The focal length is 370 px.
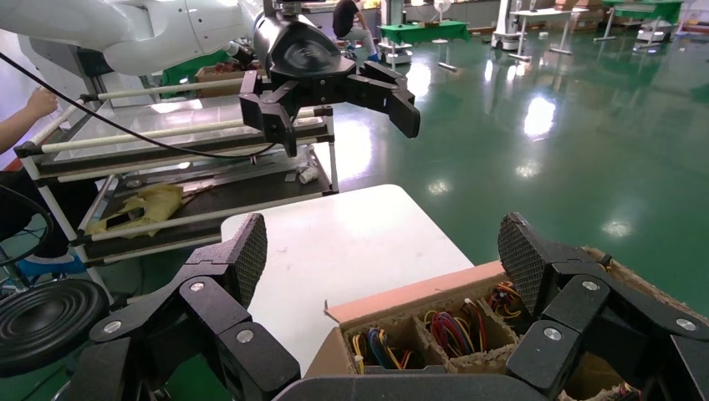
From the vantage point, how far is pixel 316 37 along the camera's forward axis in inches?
13.73

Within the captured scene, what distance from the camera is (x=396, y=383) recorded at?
65mm
